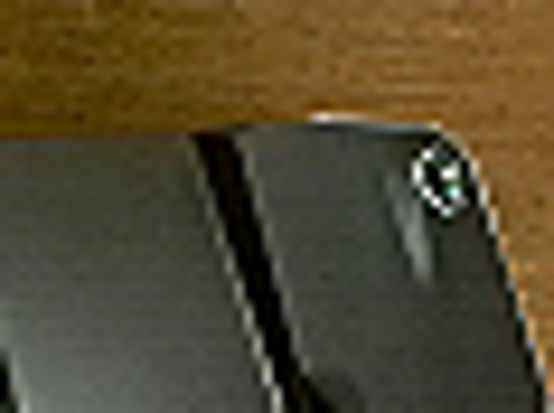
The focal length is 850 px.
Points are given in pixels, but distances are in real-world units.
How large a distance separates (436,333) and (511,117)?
20.40 inches

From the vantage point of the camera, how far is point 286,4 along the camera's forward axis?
984mm

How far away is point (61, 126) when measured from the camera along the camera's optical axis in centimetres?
83.5

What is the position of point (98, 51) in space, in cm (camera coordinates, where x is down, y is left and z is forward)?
(-14.9, 17.1, 85.0)

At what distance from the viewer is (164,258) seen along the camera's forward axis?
590 mm

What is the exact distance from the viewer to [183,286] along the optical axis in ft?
1.926

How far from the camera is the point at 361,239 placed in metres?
0.630

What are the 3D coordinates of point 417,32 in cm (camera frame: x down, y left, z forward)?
(-21.1, -17.3, 104.7)

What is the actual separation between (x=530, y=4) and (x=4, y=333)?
0.865m

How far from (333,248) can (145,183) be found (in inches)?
5.57

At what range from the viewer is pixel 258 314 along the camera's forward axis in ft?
1.944

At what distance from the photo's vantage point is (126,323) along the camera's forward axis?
0.558 meters

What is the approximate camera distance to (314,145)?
0.641 meters

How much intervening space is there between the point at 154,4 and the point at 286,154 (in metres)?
0.349

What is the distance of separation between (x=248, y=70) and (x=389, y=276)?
37.9 cm

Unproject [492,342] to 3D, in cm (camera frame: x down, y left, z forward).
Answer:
(10.9, -17.2, 66.4)

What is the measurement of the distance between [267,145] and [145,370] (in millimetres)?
183

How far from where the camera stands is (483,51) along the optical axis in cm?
107.8
